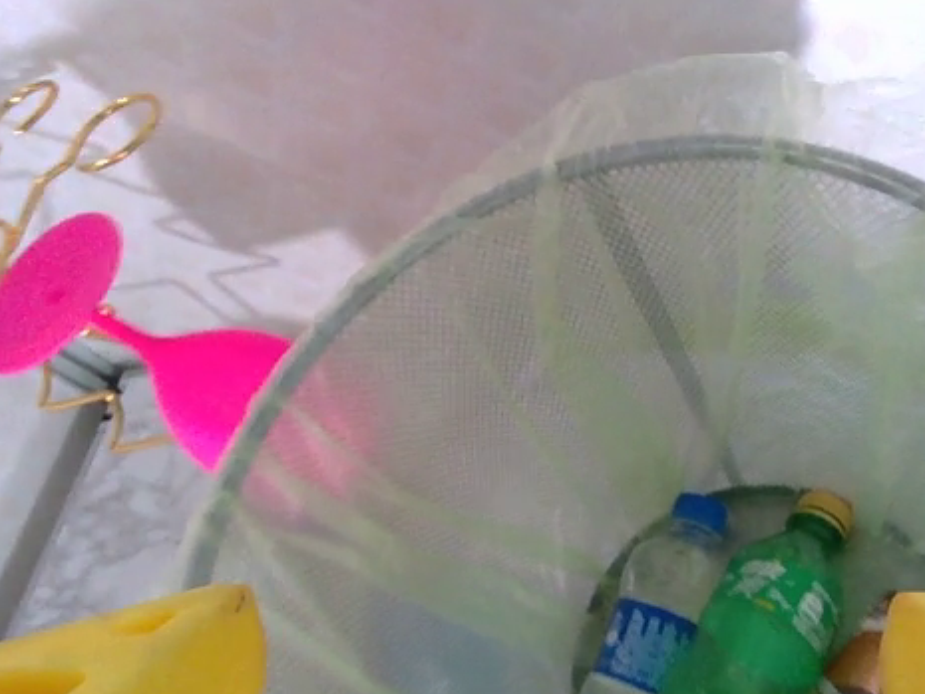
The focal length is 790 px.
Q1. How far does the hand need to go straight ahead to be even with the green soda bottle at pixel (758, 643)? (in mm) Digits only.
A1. 200

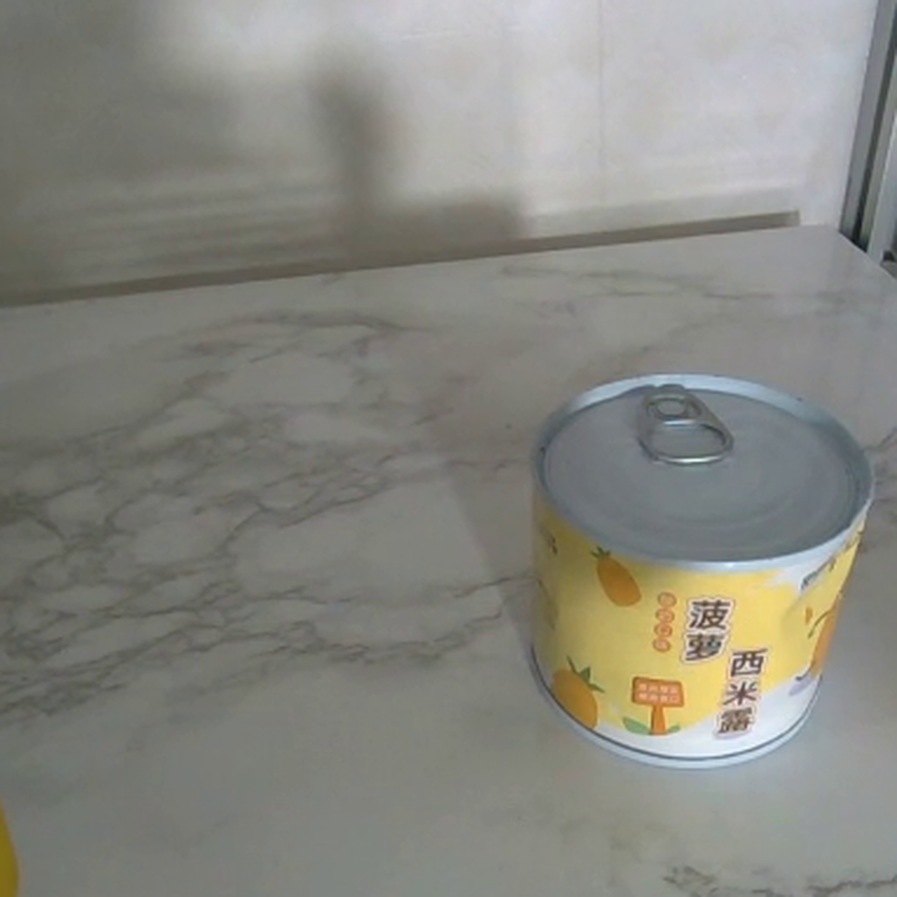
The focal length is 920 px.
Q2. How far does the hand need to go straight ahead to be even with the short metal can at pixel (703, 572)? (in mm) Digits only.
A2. 88

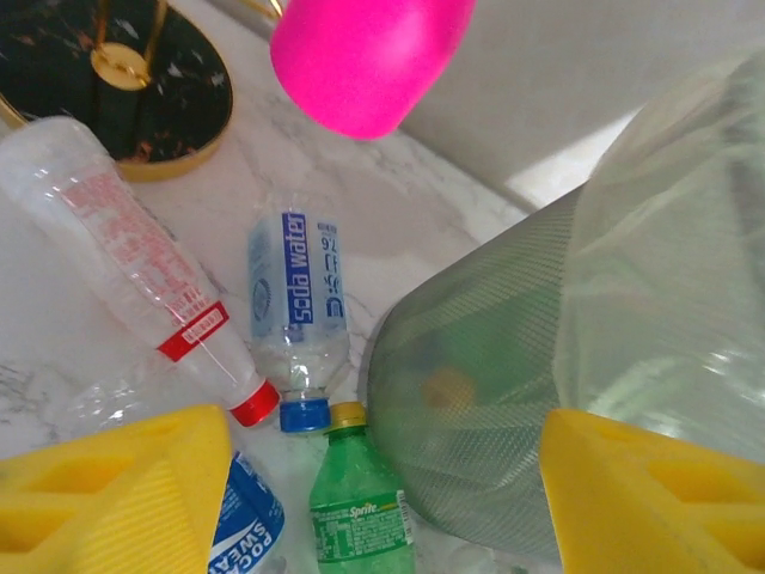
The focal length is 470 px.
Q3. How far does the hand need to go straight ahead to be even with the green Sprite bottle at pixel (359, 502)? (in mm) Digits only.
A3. 111

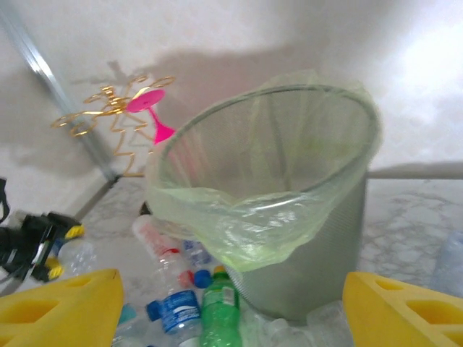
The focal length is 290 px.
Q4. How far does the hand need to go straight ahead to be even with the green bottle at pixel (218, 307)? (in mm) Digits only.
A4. 235

